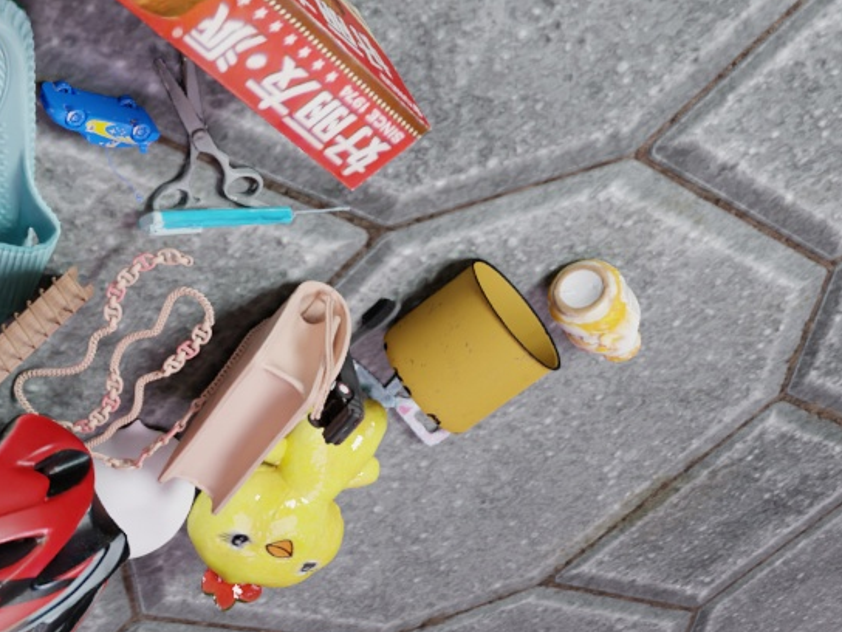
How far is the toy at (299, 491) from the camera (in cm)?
113.1
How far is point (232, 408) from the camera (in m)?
0.938
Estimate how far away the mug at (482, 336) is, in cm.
106.8
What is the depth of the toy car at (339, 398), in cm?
104.2
